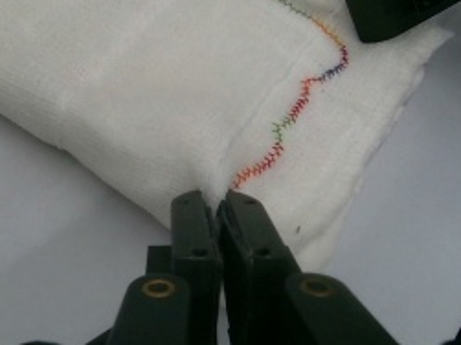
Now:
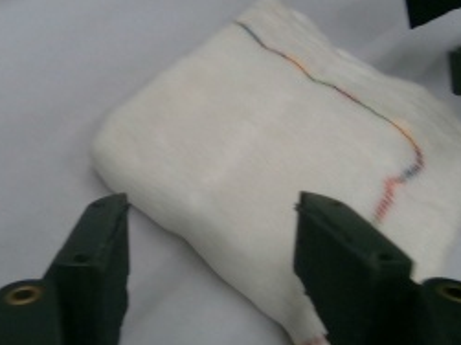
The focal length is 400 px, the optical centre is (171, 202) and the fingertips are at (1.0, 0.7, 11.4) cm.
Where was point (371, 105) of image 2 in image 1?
out of view
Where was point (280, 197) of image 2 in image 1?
[176, 95]
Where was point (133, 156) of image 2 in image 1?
out of view
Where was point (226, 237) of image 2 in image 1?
[108, 141]
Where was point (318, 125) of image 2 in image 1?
[224, 16]
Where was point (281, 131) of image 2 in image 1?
[179, 21]
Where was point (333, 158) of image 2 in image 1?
[241, 53]
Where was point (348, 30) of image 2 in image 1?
out of view
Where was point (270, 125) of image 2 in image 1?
[165, 15]
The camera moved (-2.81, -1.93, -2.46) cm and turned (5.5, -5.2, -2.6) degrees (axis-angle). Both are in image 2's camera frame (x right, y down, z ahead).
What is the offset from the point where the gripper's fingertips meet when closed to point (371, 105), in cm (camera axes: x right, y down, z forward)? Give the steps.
Same point in image 1: out of view, so can't triangulate
Estimated depth ≈ 18.6 cm
Right of the camera = (x − centre x) × depth ÷ focal length = (371 − 171) × 18.6 ÷ 400 = 9.3 cm
Down from the camera = (y − centre y) × depth ÷ focal length = (105 − 202) × 18.6 ÷ 400 = -4.5 cm
From the fingertips = (right, down, depth) − fingertips = (9.3, -4.5, 18.6) − (1.0, 0.7, 11.4) = (8.3, -5.2, 7.2) cm
Would the fingertips close on that exact spot? no
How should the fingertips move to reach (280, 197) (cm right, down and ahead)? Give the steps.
Same point in image 1: (176, 95)
Lens distortion: small
With the camera's turn undone = (176, 95) rotated by (-5.5, 5.2, 2.6) degrees = (216, 136)
Parallax in x = 216 − 280 = -64 px
Pixels from centre = 216 − 171 = 45 px
Depth = (focal length × move right − pixels from centre × move ahead) ÷ parallax = (400 × (-2.81) − 45 × (-2.46)) ÷ (-64) = (-1124 − (-110.7)) ÷ (-64) = -1013.3 ÷ (-64) = 15.8 cm
Right of the camera = (x − centre x) × depth ÷ focal length = (280 − 171) × 15.8 ÷ 400 = 4.3 cm
Down from the camera = (y − centre y) × depth ÷ focal length = (197 − 202) × 15.8 ÷ 400 = -0.2 cm
From the fingertips = (right, down, depth) − fingertips = (4.3, -0.2, 15.8) − (1.0, 0.7, 11.4) = (3.3, -0.9, 4.4) cm
Would the fingertips close on that exact spot? no
